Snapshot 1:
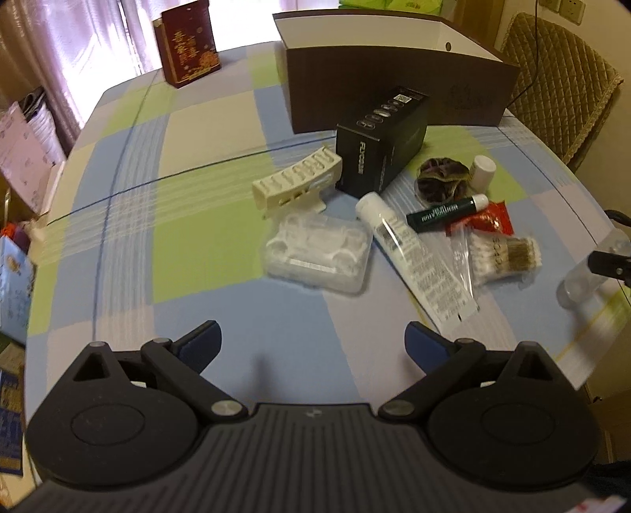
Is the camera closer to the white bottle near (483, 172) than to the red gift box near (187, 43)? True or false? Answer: True
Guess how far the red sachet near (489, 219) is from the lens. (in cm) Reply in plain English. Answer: It's 25.1 centimetres away.
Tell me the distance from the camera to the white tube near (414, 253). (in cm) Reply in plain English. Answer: Roughly 24.3 centimetres.
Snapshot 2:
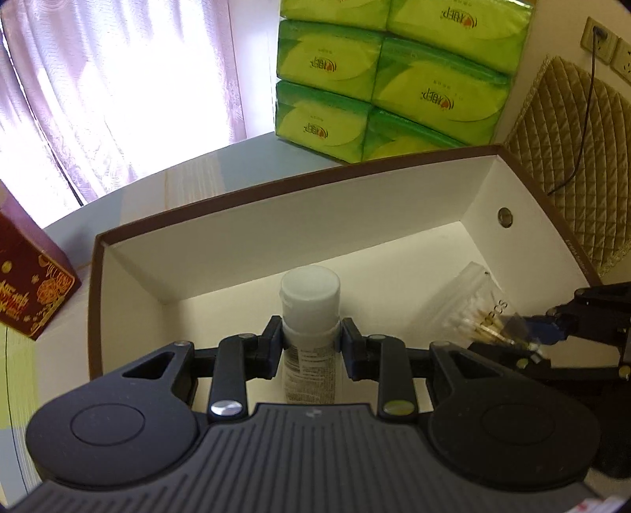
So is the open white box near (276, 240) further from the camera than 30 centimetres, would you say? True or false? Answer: False
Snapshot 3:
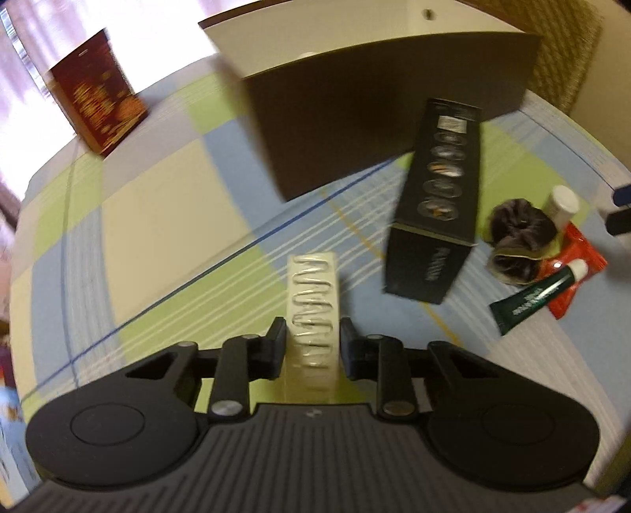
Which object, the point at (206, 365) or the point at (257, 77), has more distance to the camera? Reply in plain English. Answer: It's the point at (257, 77).
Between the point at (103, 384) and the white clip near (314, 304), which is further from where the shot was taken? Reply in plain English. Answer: It would be the white clip near (314, 304).
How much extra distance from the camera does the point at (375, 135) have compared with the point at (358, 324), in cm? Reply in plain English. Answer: 3.3 centimetres behind.
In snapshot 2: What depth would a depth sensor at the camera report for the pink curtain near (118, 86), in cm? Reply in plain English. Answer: Around 78.6 centimetres.
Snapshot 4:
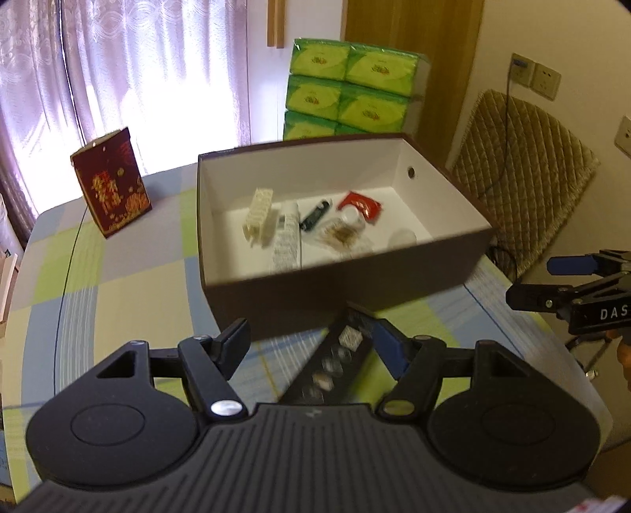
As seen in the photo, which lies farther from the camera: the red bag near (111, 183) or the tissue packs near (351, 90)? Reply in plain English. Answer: The tissue packs are farther.
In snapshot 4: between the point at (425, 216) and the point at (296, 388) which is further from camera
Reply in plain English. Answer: The point at (425, 216) is the more distant one.
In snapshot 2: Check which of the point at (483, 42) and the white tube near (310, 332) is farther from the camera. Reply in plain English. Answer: The point at (483, 42) is more distant.
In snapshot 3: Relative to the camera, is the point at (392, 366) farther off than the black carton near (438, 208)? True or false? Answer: False
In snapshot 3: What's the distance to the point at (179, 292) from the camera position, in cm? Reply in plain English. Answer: It's roughly 21.9 centimetres from the lens.
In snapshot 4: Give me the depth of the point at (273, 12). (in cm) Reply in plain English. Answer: The point at (273, 12) sits about 70.6 centimetres away.
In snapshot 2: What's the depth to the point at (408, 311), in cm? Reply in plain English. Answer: Approximately 25.9 centimetres.
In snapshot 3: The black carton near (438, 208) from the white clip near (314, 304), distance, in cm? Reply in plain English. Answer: About 7.8 centimetres.
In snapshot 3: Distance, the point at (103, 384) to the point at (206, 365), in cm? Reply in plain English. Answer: I'd say 3.7 centimetres.
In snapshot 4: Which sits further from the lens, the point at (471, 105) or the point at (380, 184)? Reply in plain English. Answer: The farther one is the point at (471, 105).
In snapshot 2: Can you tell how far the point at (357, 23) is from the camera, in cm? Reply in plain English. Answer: Maybe 22.9 centimetres.
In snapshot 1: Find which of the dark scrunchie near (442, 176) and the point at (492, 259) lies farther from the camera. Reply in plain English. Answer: the dark scrunchie near (442, 176)
